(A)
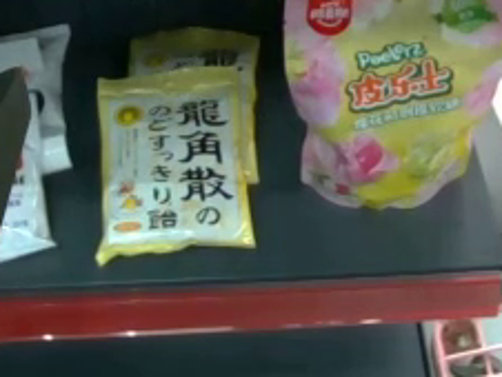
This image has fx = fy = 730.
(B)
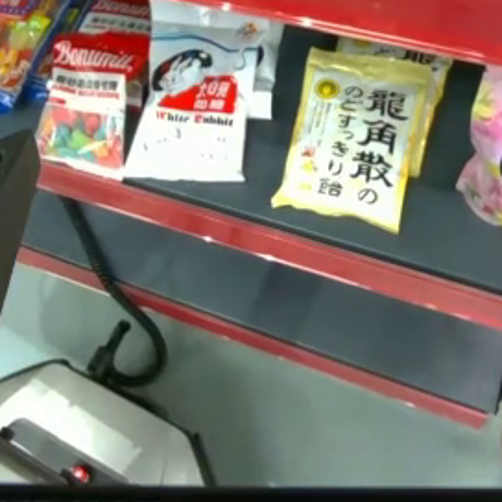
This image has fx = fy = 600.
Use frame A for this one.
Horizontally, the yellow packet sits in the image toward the left.
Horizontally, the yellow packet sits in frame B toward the right.
